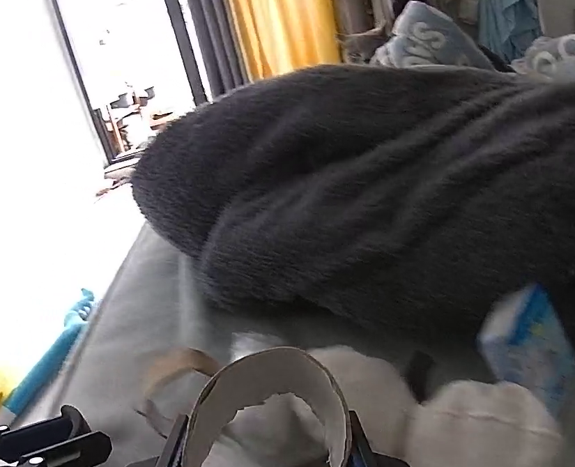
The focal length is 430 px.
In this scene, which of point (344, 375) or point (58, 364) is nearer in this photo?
point (344, 375)

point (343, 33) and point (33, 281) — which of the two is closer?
point (33, 281)

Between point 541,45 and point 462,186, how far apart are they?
81.3cm

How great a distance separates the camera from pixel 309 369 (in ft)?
0.384

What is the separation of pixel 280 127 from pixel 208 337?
0.150 metres

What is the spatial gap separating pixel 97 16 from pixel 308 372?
2.713m

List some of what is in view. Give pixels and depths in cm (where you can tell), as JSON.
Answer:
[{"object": "blue-white packet", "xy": [532, 351], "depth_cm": 18.4}, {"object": "flattened cardboard tape ring", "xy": [274, 362]}]

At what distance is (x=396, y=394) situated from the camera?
18.6 centimetres

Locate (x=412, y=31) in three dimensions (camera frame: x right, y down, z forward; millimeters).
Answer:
(191, -319, 593)

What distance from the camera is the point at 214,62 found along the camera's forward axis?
1765 mm

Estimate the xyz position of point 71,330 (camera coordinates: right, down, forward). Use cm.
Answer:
(-57.5, 24.1, 101.6)

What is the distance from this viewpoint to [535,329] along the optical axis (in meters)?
0.189

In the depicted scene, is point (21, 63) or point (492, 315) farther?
point (21, 63)

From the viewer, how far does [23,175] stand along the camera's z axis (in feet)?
4.946

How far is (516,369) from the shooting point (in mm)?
178

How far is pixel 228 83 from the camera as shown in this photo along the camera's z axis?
71.18 inches

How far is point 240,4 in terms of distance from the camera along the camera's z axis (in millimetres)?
1646

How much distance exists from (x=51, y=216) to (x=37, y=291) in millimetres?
458
